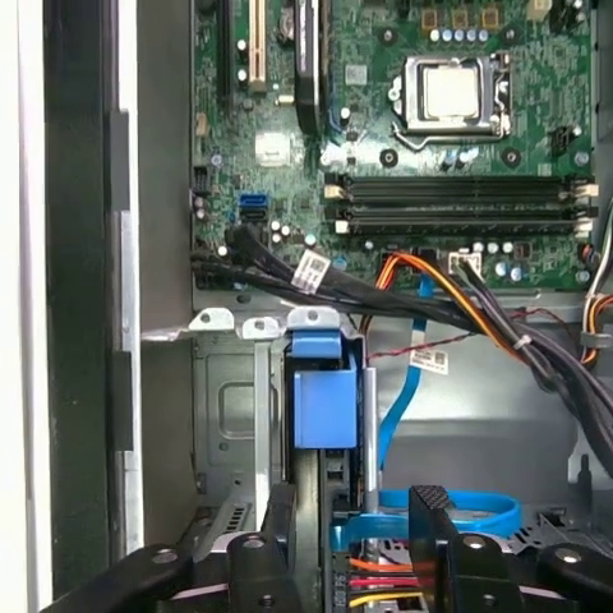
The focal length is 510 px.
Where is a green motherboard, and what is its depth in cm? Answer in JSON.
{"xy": [253, 150], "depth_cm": 31.2}
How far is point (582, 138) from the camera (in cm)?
31.1
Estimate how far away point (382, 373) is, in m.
0.328
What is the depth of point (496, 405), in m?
0.331
